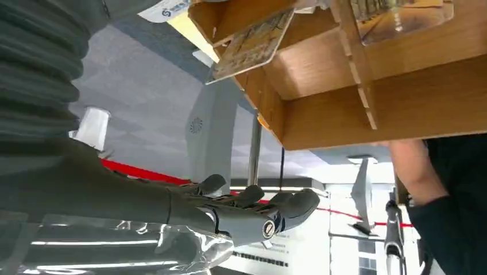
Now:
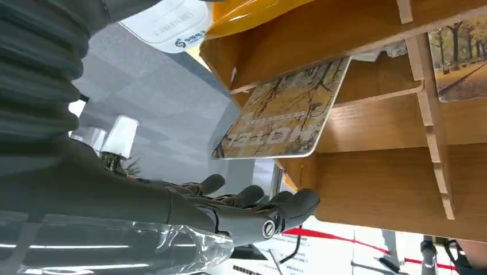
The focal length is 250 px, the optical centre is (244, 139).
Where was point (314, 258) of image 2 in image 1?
[295, 232]
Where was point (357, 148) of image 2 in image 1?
[312, 92]
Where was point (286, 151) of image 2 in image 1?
[253, 65]
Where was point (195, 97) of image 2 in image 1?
[168, 83]
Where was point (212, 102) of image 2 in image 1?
[186, 87]
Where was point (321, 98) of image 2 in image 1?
[276, 34]
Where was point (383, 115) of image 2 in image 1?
[326, 61]
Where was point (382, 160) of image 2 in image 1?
[330, 98]
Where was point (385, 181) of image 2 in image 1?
[332, 113]
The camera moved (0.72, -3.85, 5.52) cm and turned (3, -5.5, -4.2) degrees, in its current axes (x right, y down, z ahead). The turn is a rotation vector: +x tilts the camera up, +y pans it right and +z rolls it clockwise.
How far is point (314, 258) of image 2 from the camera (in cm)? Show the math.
Same point in image 1: (295, 232)
Lens distortion: small
Without the rotation = (295, 232) rotated by (-3, 5.5, 4.2) degrees = (314, 254)
Shift in y = 254 - 258 = -4 px, too small to triangulate
Estimated depth ~ 457.8 cm
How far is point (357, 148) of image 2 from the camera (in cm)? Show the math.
Same point in image 1: (312, 92)
Lens distortion: small
Without the rotation = (312, 92) rotated by (-3, 5.5, 4.2) degrees = (341, 110)
Shift in y = 110 - 148 = -38 px
Pixels from centre = 110 - 139 = -29 px
Depth = (focal length * move down - pixels from centre * move ahead) / shift = (250 * (-3.85) - (-29) * 5.52) / (-38) = (-962.5 - (-160.08)) / (-38) = -802.42 / (-38) = 21.1 cm
